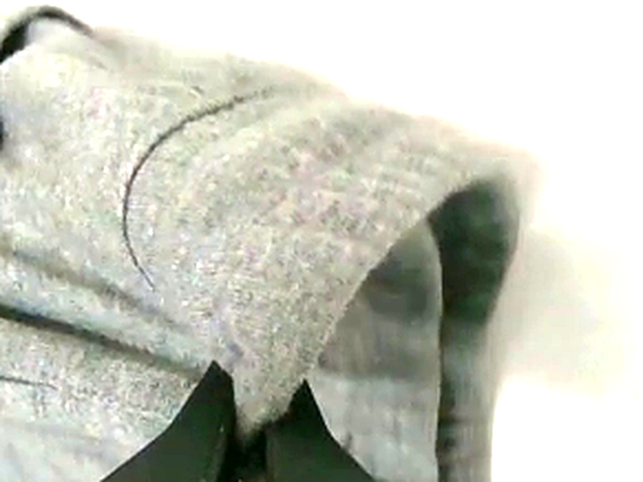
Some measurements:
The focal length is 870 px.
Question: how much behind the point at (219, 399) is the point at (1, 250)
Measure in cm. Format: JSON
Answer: {"result_cm": 10.4}

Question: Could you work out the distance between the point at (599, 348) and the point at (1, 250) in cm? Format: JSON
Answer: {"result_cm": 15.8}

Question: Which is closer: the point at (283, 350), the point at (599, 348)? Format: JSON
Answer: {"result": "point at (283, 350)"}

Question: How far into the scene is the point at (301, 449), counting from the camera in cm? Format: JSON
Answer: {"result_cm": 10.0}

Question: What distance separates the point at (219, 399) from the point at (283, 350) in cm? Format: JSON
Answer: {"result_cm": 1.8}

